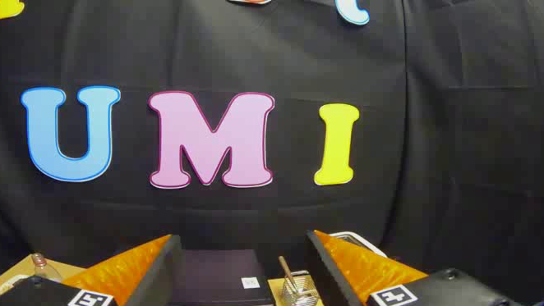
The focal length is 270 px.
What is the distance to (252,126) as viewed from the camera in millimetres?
739

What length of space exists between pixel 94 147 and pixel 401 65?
3.674ft

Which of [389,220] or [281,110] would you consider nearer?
[281,110]

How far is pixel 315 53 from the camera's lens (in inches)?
31.20

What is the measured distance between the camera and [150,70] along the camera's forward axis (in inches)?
24.77

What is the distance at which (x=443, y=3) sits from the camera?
837mm

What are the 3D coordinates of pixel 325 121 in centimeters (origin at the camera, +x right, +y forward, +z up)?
(16.7, 81.6, 11.0)

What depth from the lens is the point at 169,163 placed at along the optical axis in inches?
26.70

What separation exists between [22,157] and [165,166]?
458 millimetres

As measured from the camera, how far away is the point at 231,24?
26.84 inches

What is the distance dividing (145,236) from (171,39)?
25.39 inches

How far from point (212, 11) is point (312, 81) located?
15.26 inches

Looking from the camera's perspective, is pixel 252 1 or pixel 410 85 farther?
pixel 410 85

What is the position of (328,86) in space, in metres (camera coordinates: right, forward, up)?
(0.181, 0.813, 0.236)

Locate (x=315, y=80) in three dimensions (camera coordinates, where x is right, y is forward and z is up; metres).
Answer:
(0.139, 0.796, 0.252)

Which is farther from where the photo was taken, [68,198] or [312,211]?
[312,211]

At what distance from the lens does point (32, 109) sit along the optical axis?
0.525 m

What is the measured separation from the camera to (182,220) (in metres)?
0.711

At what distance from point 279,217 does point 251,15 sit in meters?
0.708

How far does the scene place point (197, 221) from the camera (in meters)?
0.726

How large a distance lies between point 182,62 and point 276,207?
54.7cm
